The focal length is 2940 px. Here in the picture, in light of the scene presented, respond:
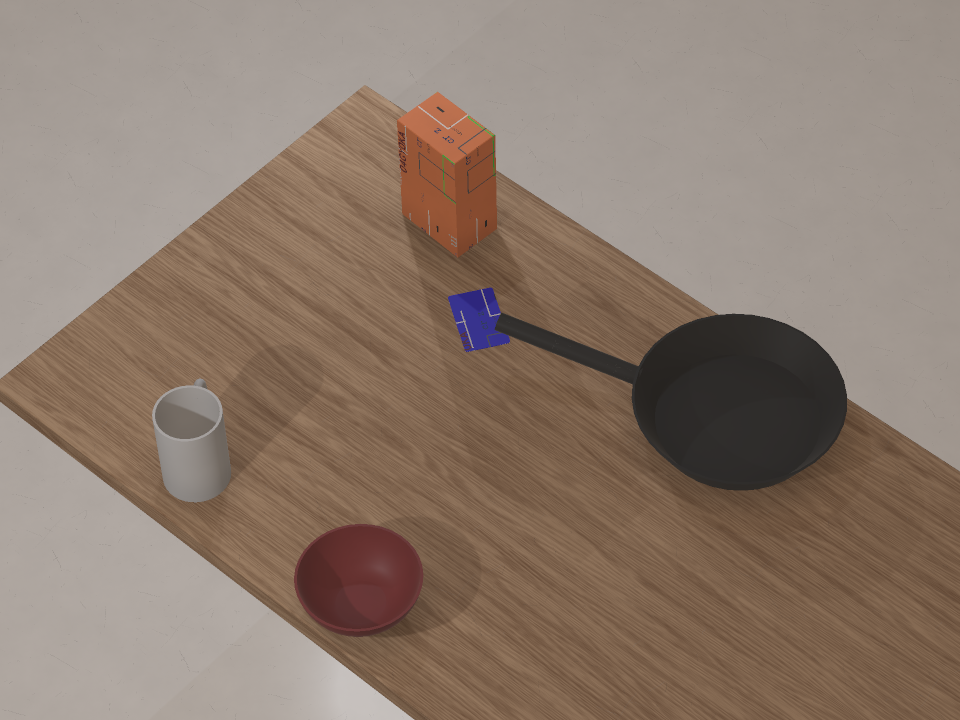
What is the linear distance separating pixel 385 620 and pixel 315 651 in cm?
90.5

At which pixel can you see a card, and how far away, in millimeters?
[477, 319], 3411 millimeters

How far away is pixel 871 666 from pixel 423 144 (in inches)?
31.05

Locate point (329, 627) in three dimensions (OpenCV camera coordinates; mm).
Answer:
(-158, 281, 3095)

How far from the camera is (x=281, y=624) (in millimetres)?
4066

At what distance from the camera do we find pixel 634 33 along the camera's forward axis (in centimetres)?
476.0

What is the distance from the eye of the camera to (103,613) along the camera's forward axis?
408.3 centimetres

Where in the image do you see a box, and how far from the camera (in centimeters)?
[447,174], 336.8 centimeters

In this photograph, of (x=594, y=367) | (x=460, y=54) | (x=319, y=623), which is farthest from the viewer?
(x=460, y=54)

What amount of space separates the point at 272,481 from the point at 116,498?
977 mm

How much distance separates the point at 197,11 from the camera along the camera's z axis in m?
4.809

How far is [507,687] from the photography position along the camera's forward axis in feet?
10.176

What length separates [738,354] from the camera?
336.8 cm

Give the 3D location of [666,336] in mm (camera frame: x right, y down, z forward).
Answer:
(211, -27, 3334)

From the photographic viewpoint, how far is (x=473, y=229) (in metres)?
3.457

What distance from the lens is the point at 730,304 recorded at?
173.46 inches

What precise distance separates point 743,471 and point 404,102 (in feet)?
5.124

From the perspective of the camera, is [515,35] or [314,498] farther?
[515,35]
